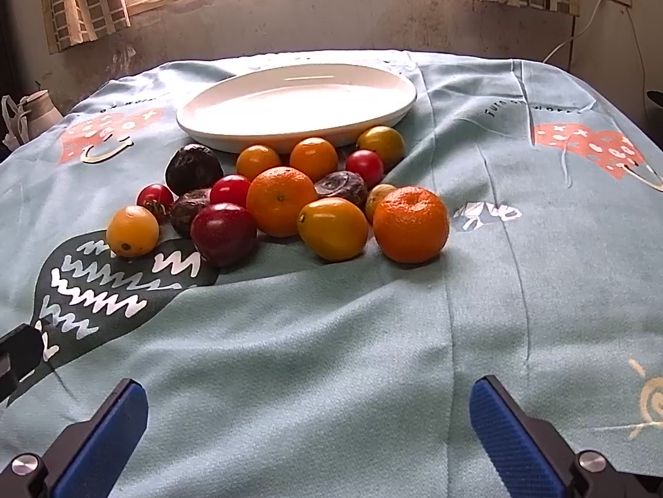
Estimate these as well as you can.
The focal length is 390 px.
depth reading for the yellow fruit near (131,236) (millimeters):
250
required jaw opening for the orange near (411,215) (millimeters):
45
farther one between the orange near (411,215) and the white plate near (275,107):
white plate
